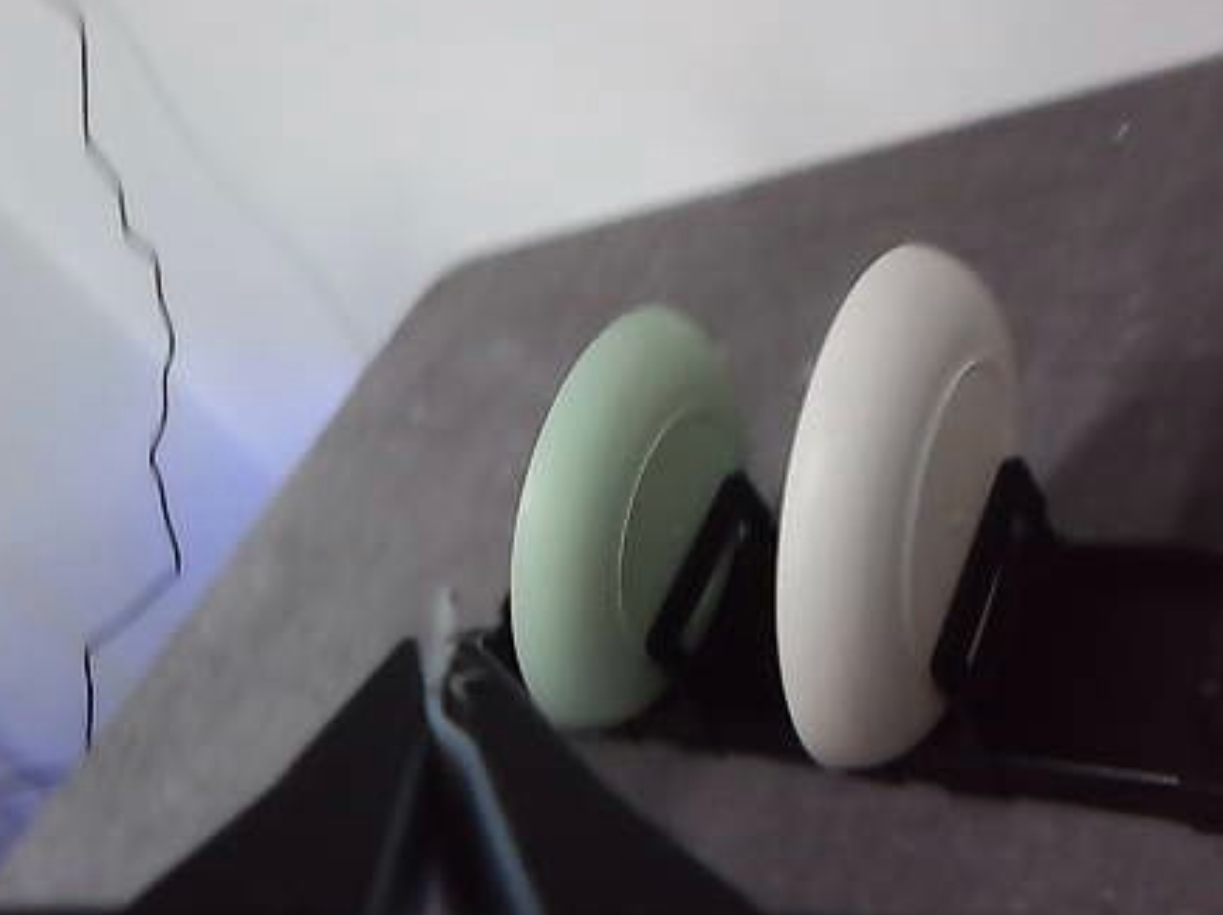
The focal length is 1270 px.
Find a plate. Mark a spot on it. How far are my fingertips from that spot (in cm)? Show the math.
Where the fingertips would meet: at (439, 670), depth ≈ 13.4 cm
Plate: at (905, 436), depth ≈ 41.7 cm
Forward = object depth − fingertip depth = 41.7 − 13.4 = 28.3 cm
Right of the fingertips ≈ 15.2 cm
Down from the fingertips ≈ -2.2 cm
Total distance = √(forward² + right² + down²) = √(28.3² + 15.2² + (-2.2)²) = 32.2 cm
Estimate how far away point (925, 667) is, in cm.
46.0
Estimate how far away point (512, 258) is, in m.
1.16
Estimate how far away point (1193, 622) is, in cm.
49.3
